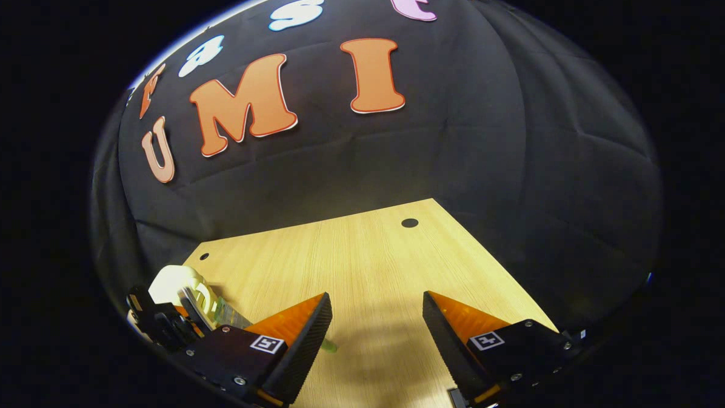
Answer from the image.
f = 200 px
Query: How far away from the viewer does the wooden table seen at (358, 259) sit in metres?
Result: 0.482 meters.
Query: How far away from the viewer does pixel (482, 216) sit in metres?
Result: 0.669 meters.
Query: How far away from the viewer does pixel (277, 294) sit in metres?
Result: 0.399 meters.
